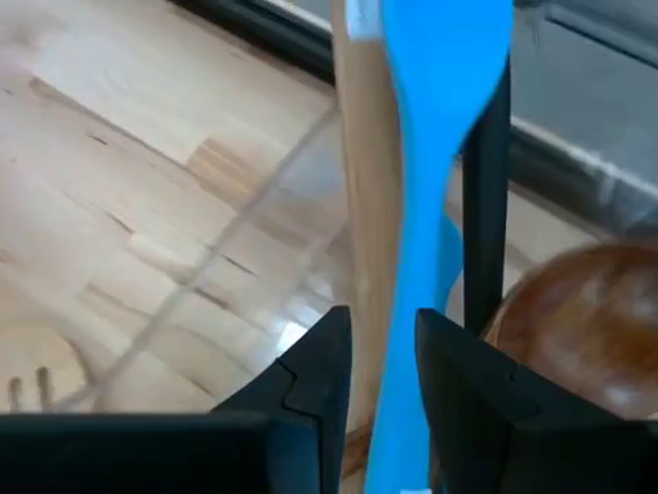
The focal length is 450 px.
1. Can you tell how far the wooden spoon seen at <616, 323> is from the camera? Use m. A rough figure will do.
It's 0.14 m away.
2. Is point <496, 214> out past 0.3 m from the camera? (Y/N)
N
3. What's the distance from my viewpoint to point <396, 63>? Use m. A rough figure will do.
0.14 m, roughly.
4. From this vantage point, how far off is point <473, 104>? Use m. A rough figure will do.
I'd estimate 0.14 m.
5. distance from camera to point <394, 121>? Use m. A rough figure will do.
Around 0.16 m.
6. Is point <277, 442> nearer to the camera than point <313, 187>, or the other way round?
Point <277, 442> is the nearer one.
